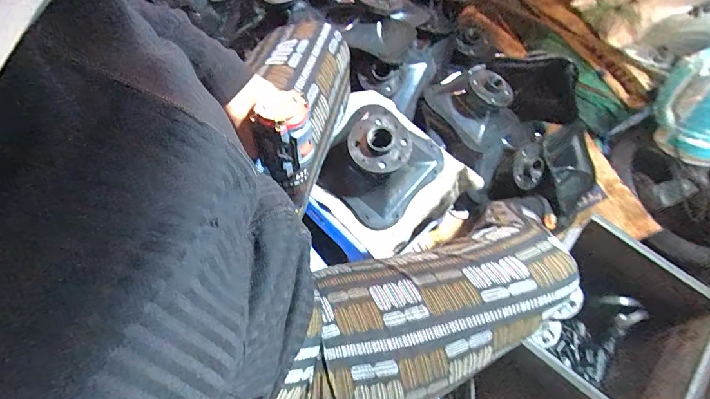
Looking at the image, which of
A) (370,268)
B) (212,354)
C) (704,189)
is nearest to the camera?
(212,354)

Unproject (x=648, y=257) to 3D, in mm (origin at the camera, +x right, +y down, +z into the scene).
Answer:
(499, 99, 653)

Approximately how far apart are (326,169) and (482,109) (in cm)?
37.1

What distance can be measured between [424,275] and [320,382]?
16.3cm

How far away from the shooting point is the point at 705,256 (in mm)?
950

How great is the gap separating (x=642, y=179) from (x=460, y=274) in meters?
0.939

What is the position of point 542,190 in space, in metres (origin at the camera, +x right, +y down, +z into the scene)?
(0.449, -0.021, 0.921)

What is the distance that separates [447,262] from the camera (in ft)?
1.496

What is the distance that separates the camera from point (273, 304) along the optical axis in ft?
0.932

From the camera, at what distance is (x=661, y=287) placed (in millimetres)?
658

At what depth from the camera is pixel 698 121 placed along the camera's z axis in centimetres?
102.0

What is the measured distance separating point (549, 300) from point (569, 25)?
0.924m

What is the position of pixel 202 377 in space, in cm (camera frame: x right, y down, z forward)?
(-9.3, 10.8, 23.3)

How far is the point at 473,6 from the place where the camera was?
43.35 inches

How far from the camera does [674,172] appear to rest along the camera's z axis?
1020 millimetres

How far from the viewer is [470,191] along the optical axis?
0.873 m

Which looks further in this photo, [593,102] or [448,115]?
[593,102]

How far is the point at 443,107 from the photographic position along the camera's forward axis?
2.708ft

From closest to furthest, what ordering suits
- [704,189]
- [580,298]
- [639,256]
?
[639,256]
[580,298]
[704,189]

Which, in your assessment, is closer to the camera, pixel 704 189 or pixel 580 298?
pixel 580 298

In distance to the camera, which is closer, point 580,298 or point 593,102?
point 580,298

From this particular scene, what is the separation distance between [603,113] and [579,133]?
0.238m

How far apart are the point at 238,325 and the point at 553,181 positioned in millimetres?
853
